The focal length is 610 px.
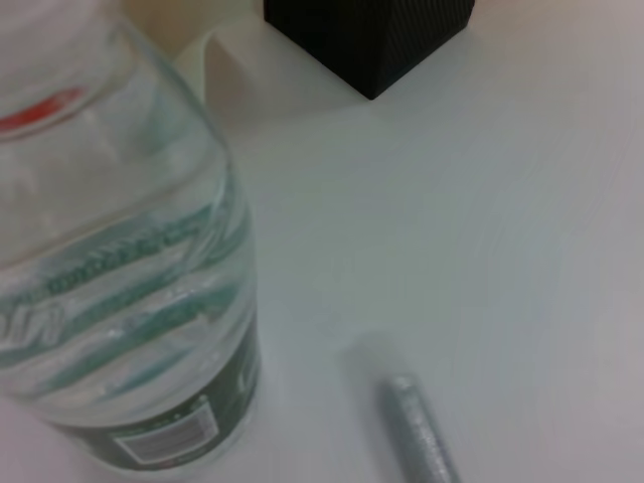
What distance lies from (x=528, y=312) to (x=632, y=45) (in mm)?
160

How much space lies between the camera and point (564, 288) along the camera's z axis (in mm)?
233

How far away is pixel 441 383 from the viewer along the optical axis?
0.21 m

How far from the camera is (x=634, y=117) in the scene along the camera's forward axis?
0.28m

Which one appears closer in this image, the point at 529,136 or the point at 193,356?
the point at 193,356

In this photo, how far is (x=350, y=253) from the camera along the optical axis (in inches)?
9.26

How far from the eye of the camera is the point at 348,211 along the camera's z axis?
0.801 feet

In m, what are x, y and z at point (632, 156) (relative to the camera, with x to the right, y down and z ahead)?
(0.136, -0.038, 0.266)

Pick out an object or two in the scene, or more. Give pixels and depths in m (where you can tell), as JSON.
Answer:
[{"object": "bottle", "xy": [122, 292]}, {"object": "knife", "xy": [418, 428], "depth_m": 0.204}]

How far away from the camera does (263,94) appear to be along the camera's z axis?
271mm

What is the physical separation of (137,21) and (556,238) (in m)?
0.20

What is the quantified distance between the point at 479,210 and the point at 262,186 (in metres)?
0.09

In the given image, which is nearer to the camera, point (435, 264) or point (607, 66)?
point (435, 264)

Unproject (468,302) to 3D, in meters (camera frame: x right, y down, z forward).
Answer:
(0.057, 0.022, 0.228)

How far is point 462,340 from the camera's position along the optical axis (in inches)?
8.69

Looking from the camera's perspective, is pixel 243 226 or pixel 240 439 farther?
pixel 243 226

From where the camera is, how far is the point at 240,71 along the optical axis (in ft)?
0.91

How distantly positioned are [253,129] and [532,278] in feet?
0.42
